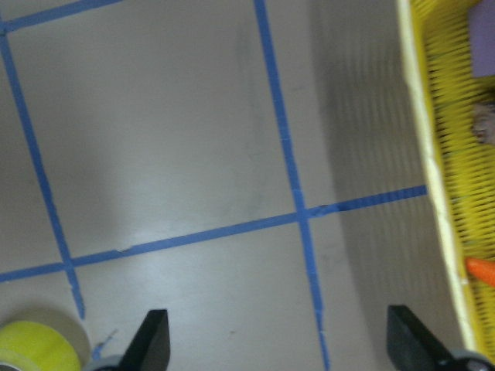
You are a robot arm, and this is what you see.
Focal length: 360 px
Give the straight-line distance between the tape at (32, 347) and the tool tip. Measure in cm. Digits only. 30.5
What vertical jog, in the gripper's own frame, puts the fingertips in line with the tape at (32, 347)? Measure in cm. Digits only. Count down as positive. 11.7
